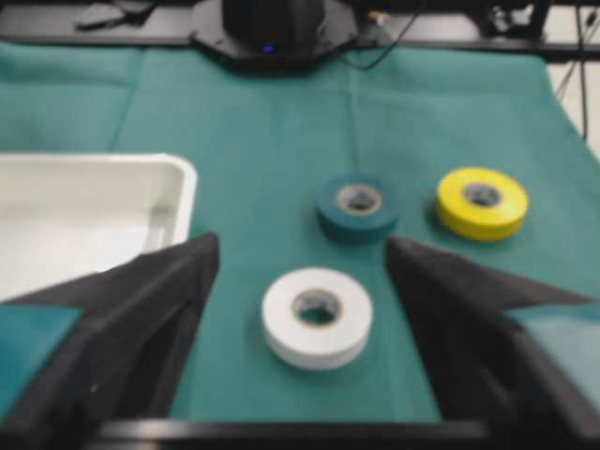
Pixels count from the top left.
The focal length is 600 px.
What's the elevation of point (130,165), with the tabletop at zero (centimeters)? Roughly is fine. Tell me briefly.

Relative to the tabletop, the height of point (130,165) is 4 centimetres.

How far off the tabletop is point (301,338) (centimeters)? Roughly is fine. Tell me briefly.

Relative to the tabletop, the height of point (301,338) is 2 centimetres.

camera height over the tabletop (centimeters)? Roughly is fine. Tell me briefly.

The camera is 35 centimetres above the tabletop.

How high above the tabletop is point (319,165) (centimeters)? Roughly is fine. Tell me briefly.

Point (319,165) is 0 centimetres above the tabletop.

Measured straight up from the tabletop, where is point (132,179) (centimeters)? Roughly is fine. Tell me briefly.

Measured up from the tabletop, point (132,179) is at 3 centimetres.

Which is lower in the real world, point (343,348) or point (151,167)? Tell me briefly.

The one that's lower is point (343,348).

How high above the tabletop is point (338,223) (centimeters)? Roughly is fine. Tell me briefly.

Measured up from the tabletop, point (338,223) is at 2 centimetres.

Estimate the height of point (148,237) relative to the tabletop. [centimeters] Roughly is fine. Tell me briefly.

Relative to the tabletop, the height of point (148,237) is 0 centimetres.

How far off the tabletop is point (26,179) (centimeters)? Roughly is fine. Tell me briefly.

Point (26,179) is 3 centimetres above the tabletop.

